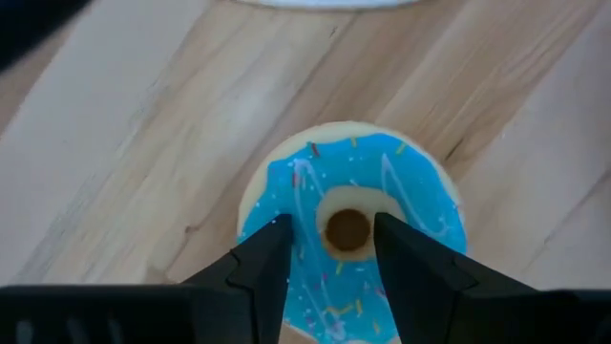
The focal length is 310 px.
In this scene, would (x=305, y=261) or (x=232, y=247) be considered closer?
(x=305, y=261)

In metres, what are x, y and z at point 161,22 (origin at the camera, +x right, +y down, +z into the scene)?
(-0.063, -0.066, 0.131)

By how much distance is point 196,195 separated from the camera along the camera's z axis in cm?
13.5

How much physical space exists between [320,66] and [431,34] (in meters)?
0.047

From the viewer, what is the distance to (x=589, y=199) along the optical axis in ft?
0.411

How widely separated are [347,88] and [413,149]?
1.72 inches

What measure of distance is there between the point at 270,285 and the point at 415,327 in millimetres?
37

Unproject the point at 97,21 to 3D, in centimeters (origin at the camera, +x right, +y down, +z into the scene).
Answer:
(-9.1, -6.7, 13.3)

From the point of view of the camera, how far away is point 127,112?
0.442ft

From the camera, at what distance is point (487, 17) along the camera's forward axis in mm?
123

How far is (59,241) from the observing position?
0.141m

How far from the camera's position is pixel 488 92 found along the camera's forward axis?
125mm

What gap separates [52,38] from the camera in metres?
0.135

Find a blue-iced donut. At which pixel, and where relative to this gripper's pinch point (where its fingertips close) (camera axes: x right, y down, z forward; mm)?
(355, 183), offset (5, -16, -9)

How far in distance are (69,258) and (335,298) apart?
4.91 inches

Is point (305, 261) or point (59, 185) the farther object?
point (59, 185)

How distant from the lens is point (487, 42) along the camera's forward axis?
12.4 centimetres
